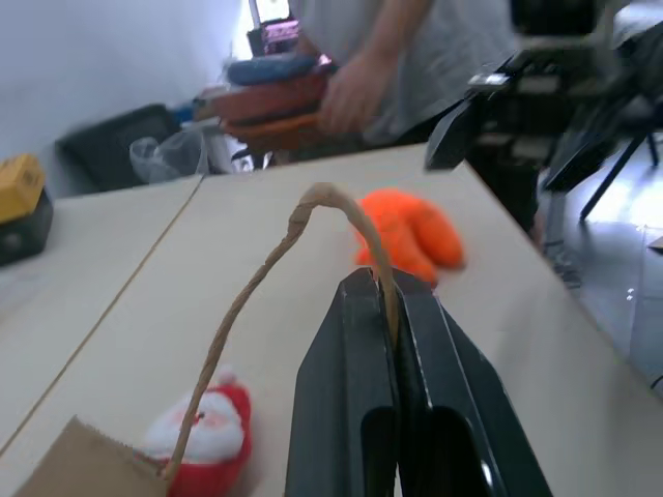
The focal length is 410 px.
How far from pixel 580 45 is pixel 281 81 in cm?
71.6

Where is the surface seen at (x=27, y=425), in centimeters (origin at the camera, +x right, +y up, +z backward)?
(-25.1, -14.5, -32.8)

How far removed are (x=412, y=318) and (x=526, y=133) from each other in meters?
0.197

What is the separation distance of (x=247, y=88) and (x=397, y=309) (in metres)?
0.863

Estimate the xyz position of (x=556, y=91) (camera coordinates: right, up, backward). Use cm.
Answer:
(11.6, 8.2, -21.0)

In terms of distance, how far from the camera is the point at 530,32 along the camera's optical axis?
20.9 cm

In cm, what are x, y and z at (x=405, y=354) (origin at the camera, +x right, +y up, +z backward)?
(1.2, -1.7, -6.7)

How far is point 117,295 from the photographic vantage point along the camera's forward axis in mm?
480

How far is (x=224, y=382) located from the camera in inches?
11.50

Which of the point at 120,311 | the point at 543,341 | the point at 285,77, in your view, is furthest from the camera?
the point at 285,77

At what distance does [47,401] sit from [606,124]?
1.498 ft

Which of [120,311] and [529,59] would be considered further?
[120,311]

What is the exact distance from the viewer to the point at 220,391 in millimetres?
264

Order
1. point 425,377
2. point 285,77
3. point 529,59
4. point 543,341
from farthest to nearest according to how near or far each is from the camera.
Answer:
point 285,77 > point 543,341 > point 529,59 > point 425,377

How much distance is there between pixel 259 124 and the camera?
0.859 metres

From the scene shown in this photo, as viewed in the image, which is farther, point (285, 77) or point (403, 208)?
point (285, 77)

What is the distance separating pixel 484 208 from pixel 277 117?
526 mm

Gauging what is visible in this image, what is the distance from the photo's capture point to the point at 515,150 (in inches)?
9.20

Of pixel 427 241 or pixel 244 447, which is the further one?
pixel 427 241

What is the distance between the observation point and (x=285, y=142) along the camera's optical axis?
34.29 inches

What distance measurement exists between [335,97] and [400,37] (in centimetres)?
14.3

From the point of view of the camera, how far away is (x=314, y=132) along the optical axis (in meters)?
0.858

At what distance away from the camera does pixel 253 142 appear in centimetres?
87.7
